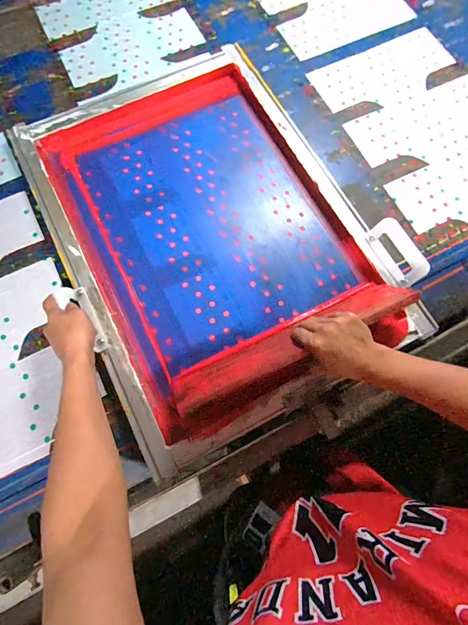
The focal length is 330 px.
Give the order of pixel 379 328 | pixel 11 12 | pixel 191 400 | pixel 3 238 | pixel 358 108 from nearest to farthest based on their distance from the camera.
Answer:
pixel 191 400, pixel 379 328, pixel 3 238, pixel 358 108, pixel 11 12

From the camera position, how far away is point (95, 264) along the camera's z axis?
0.61 meters

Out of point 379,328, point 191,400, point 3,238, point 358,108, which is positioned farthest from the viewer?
point 358,108

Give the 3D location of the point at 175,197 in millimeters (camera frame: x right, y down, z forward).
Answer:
(-119, -230, 667)

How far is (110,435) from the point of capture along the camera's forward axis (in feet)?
1.36

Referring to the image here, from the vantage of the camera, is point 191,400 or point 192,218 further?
point 192,218

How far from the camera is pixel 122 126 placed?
714mm

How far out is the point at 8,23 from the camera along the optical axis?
2.706 feet

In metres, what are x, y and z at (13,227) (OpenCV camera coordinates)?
(-0.436, -0.167, 0.650)

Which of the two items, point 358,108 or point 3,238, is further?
point 358,108

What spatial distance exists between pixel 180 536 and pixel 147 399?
0.21 meters

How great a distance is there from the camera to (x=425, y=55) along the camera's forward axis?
782 millimetres

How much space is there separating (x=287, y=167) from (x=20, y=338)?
1.986 ft

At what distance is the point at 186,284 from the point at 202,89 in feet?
1.52

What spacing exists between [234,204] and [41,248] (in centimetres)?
38.4

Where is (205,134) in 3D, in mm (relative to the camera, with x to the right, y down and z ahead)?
(-63, -385, 722)

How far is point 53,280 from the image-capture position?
610 millimetres

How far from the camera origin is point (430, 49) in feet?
2.57

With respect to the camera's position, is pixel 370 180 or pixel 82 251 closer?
pixel 82 251

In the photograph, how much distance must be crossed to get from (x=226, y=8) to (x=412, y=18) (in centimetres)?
45.5

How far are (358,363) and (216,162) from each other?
1.636 feet

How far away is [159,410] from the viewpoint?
53.6 cm

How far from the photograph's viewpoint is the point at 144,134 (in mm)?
712
